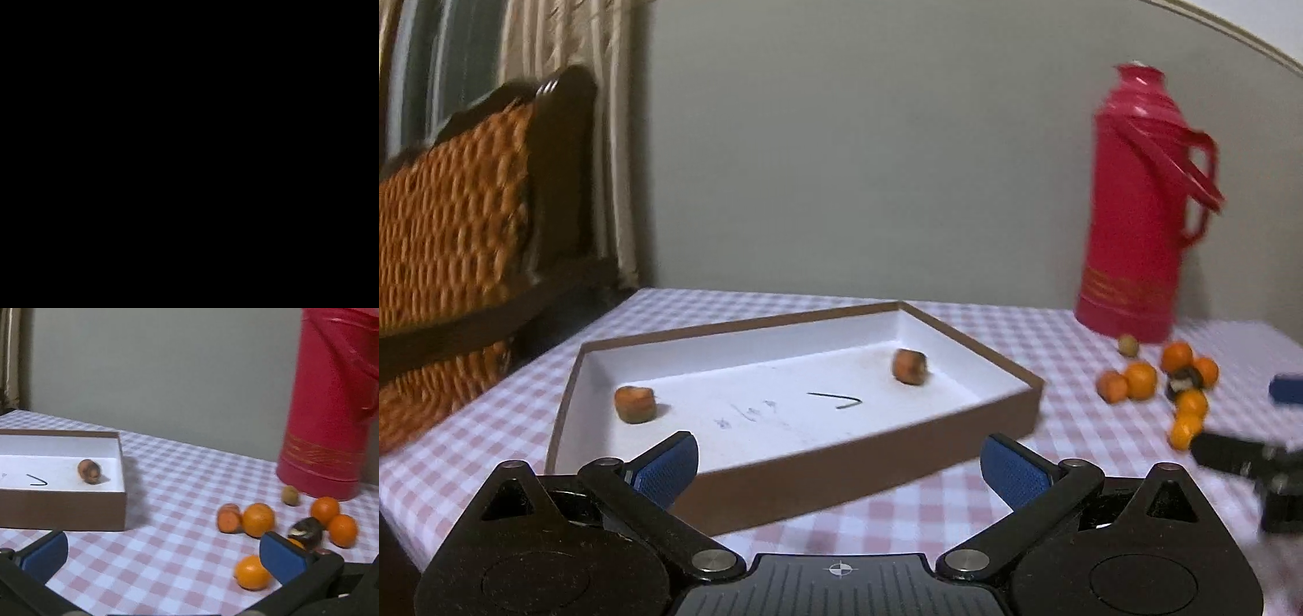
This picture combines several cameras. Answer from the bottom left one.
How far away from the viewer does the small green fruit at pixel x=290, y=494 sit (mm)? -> About 390 millimetres.
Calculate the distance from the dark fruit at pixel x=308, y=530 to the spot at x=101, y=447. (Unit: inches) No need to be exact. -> It's about 13 inches.
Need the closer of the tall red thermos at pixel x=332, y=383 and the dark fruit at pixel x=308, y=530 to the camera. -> Closer: the dark fruit
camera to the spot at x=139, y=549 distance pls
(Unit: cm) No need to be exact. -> 27 centimetres or so.
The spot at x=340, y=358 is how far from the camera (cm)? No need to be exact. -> Roughly 36 centimetres from the viewpoint.
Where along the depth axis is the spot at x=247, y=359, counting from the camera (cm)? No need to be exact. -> It's 55 centimetres away.
